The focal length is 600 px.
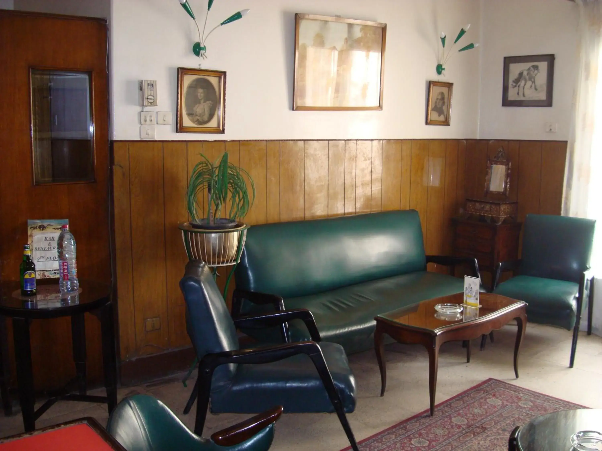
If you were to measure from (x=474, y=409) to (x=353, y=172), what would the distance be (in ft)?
6.54

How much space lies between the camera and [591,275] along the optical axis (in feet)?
14.6

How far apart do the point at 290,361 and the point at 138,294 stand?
1.22 meters

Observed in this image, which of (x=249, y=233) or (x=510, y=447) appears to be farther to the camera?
(x=249, y=233)

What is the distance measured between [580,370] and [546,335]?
2.26ft

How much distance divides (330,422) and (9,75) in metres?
2.49

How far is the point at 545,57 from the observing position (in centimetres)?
491

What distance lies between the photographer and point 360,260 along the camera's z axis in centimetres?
431

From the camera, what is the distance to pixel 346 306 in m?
3.74

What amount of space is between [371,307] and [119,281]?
5.00 ft

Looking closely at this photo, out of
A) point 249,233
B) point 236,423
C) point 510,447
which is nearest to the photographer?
point 510,447

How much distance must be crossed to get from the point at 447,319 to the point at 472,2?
3226 mm

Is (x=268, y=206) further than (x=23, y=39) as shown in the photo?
Yes

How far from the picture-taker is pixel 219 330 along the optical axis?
8.66ft

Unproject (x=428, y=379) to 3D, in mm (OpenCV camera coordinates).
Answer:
(784, 953, 3715)

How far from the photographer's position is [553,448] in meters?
2.20

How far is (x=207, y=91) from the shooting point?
12.3 ft

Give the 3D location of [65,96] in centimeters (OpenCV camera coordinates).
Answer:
(-131, -72, 335)

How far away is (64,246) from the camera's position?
9.96 feet

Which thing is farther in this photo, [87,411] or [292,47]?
[292,47]

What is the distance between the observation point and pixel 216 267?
3695 millimetres

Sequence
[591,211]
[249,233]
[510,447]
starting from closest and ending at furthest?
[510,447], [249,233], [591,211]

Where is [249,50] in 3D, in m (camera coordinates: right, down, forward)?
(-0.33, -1.14, 3.90)
